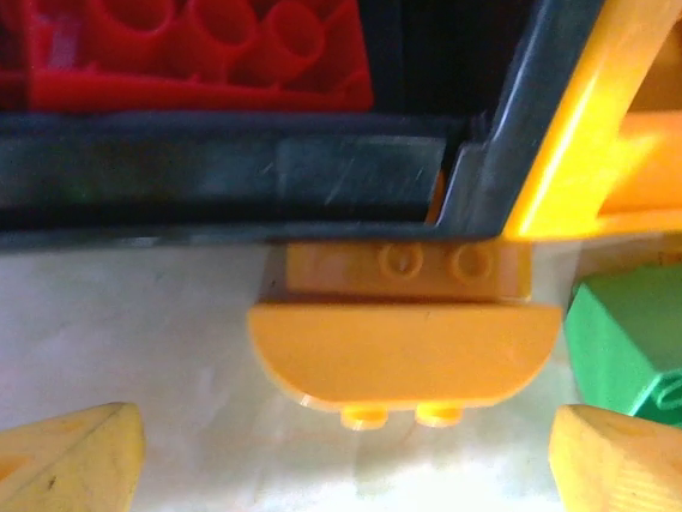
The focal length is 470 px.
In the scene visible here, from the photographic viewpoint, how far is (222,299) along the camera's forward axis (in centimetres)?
11.9

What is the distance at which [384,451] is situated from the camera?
4.82 inches

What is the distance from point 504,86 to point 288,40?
0.163 ft

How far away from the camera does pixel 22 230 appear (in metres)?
0.084

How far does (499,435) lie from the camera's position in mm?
127

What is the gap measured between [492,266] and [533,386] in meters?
0.045

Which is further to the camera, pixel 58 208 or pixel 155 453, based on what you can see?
pixel 155 453

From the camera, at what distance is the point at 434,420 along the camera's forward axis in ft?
0.326

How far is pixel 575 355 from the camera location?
129 millimetres

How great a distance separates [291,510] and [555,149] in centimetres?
10.3

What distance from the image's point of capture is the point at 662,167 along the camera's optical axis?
8.9 cm

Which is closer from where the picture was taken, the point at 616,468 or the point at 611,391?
the point at 616,468

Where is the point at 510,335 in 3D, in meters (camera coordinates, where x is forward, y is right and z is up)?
(0.096, 0.034, -0.016)

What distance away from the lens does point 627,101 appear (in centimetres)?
7.4

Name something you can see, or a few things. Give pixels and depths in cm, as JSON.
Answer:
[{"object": "orange curved studded brick", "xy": [406, 348], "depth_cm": 9.3}, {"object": "black rectangular plastic bin", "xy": [197, 168], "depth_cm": 8.0}]

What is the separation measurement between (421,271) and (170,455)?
76 mm

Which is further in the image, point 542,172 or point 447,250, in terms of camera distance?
point 447,250

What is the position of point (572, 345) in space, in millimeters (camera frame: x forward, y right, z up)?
(130, 64, -25)
